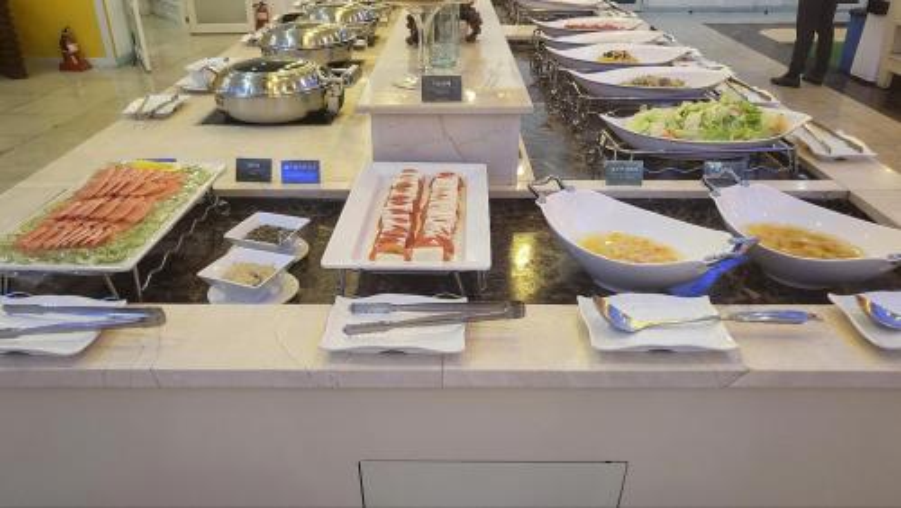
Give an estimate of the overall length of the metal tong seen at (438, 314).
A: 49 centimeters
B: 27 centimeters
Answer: B
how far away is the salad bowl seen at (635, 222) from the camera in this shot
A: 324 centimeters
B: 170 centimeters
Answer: B
